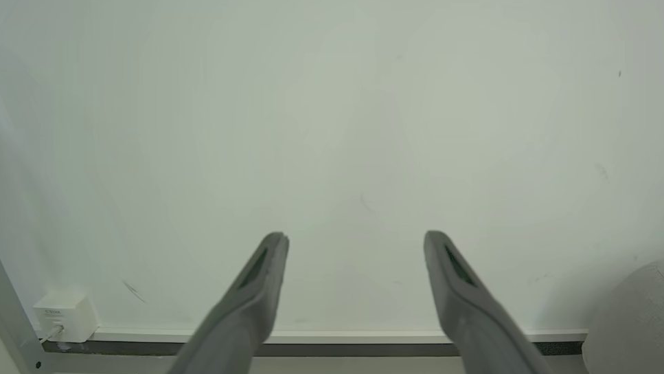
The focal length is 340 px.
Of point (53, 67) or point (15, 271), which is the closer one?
point (53, 67)

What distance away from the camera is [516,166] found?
1.854 feet

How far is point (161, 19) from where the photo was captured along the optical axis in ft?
1.69

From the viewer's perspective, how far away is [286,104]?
547mm

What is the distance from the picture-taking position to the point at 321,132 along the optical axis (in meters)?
0.56

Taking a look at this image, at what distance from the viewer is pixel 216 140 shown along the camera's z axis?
570 mm

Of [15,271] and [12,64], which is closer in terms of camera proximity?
[12,64]

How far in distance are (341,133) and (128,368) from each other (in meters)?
0.66

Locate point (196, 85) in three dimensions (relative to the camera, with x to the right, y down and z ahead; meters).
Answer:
(-0.211, -0.158, 0.543)

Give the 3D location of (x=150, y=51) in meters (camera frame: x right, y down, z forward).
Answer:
(-0.275, -0.205, 0.530)

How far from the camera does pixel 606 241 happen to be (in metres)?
0.60

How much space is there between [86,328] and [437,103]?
80.9cm

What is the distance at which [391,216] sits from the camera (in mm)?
603

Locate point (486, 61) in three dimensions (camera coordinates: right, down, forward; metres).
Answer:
(0.238, -0.193, 0.515)

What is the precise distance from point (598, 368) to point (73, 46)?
3.285ft

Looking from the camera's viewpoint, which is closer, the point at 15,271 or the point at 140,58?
the point at 140,58

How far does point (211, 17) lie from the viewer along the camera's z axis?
512mm

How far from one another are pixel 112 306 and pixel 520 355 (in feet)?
2.73

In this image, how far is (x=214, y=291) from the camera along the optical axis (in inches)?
26.30

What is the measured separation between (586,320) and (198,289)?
83.2cm

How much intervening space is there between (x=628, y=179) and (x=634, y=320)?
25.2 centimetres
